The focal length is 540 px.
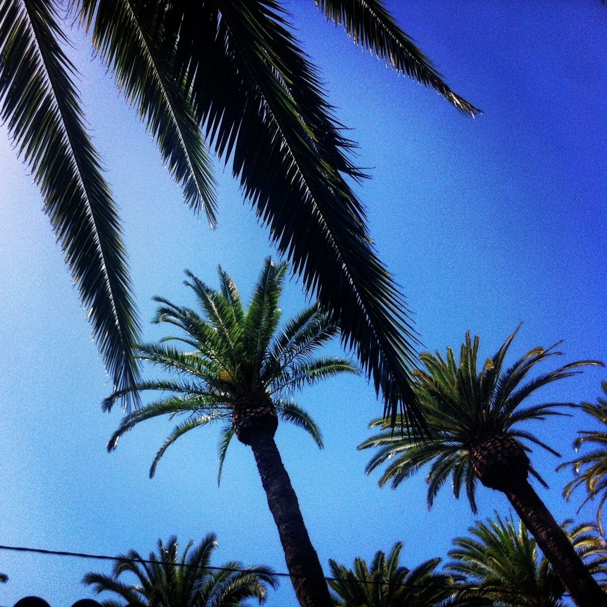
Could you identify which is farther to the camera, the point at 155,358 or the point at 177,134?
the point at 155,358

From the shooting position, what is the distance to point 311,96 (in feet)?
14.4

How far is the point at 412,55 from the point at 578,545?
61.7 ft

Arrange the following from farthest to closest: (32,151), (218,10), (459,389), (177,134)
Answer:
(459,389) > (177,134) > (32,151) > (218,10)

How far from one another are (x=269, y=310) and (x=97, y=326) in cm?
903

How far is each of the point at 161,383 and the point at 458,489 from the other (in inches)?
419

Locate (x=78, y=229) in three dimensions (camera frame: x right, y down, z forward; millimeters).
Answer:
(-2147, -708, 5168)

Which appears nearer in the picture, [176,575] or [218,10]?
[218,10]

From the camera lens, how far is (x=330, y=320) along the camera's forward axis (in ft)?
12.0

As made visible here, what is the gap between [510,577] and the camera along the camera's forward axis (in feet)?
54.3

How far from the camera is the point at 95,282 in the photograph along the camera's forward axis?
531 cm

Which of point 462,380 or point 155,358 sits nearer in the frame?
point 155,358

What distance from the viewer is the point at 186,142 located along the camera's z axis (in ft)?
19.6

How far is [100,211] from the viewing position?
5.23 meters

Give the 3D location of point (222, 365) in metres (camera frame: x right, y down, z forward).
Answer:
(-2.09, 1.61, 13.98)

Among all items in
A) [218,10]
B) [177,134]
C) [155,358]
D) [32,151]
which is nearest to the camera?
[218,10]

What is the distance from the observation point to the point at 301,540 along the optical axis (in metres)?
10.6

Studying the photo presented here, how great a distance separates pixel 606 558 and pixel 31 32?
19.9 m

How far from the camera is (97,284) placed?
533cm

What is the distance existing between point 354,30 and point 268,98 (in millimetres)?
2251

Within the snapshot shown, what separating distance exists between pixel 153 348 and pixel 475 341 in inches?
388

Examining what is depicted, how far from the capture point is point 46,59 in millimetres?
4637

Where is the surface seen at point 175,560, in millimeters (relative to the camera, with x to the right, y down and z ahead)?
(-3716, 7480, 15750)
